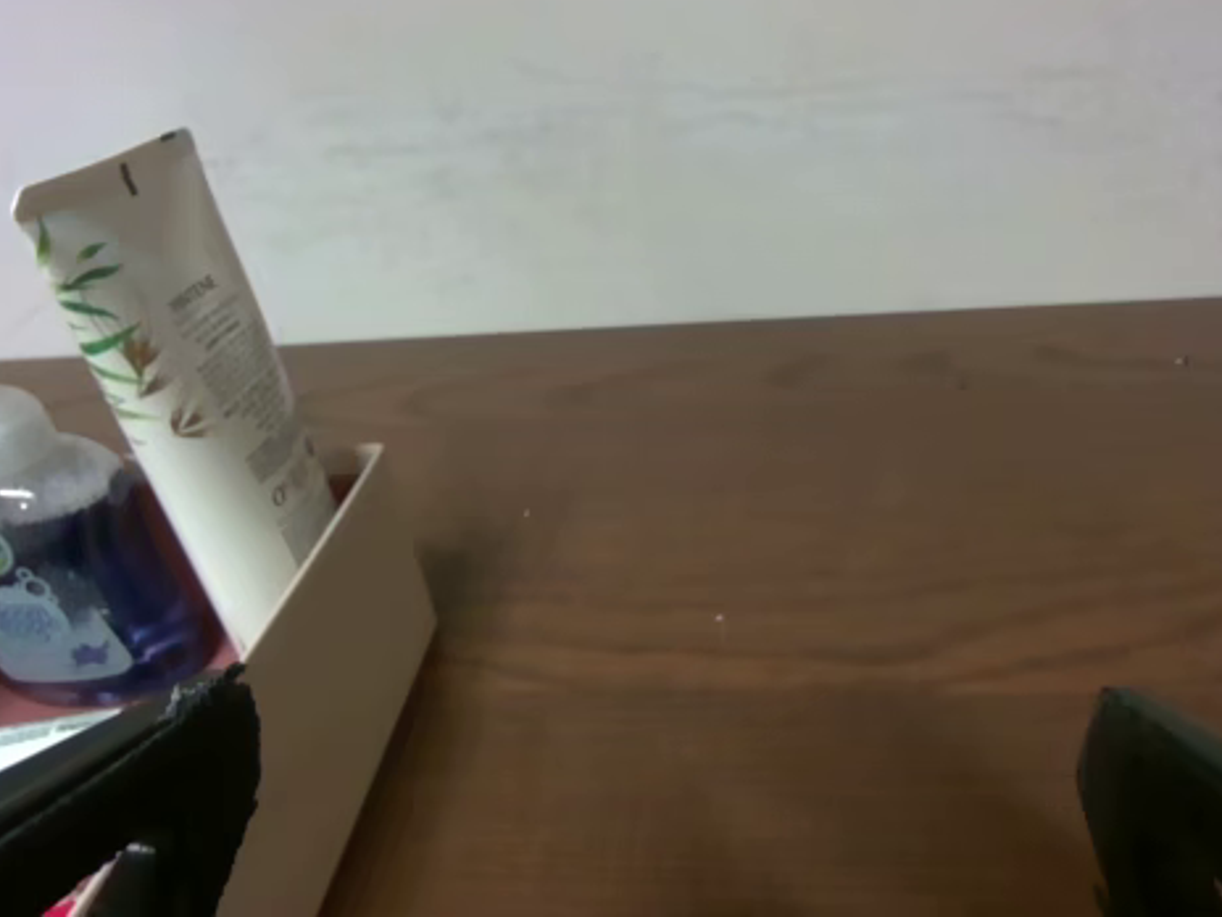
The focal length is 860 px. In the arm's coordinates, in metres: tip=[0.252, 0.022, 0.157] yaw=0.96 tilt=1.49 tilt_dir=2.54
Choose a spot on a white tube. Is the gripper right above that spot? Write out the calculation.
White tube: pixel (119, 220)
Spot straight below the gripper: below the picture
Error right in the picture ≈ -0.141 m
Error up in the picture ≈ 0.159 m
Picture right, in the arm's axes = (cos(yaw), sin(yaw)) = (cos(0.96), sin(0.96)) = (0.574, 0.819)
Picture up, in the arm's axes = (-sin(yaw), cos(yaw)) = (-0.819, 0.574)
Move = error right × picture right + error up × picture up = -0.141 × (0.574, 0.819) + 0.159 × (-0.819, 0.574) = (-0.211, -0.024) m
Goal = tip + move = (0.252, 0.022) + (-0.211, -0.024) = (0.041, -0.002) m
Length of the move = √((-0.211)² + (-0.024)²) = 0.212 m
Lined up (within 0.02 m)? 0.212 ≥ 0.02, so no
